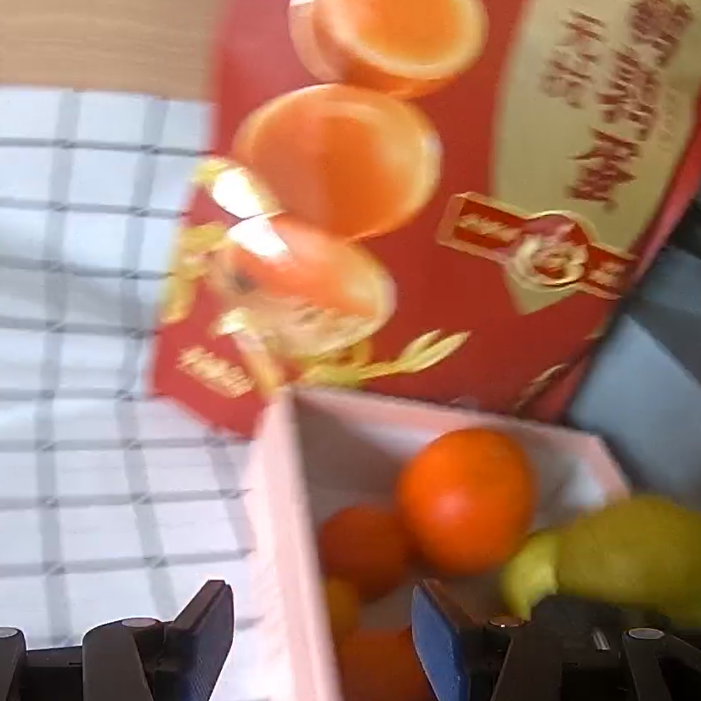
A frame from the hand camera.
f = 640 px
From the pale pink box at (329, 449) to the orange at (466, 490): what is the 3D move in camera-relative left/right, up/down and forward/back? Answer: Right 60 millimeters, down 18 millimeters and back 38 millimeters
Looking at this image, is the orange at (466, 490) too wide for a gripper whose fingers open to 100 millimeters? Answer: No
